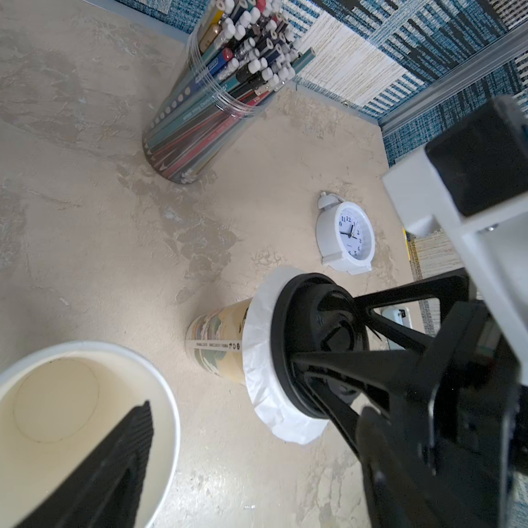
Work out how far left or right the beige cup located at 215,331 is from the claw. Left: 0.037 metres
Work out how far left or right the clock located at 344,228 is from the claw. Right: 0.150 metres
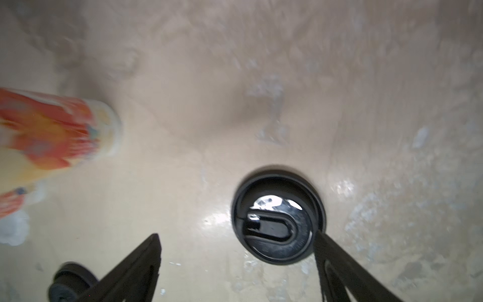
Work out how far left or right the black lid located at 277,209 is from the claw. Right: 0.034 metres
